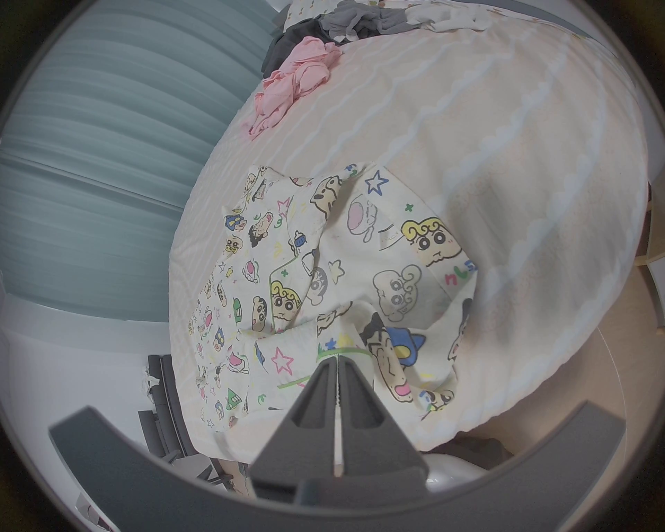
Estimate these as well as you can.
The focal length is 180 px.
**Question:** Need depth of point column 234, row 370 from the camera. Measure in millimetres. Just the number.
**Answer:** 229

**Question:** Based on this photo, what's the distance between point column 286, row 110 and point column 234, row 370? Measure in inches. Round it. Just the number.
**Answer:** 21

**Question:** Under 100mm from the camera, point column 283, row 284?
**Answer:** no

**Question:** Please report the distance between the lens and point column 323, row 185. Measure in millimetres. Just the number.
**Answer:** 174

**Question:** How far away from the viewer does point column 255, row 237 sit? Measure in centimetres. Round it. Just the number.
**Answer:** 27

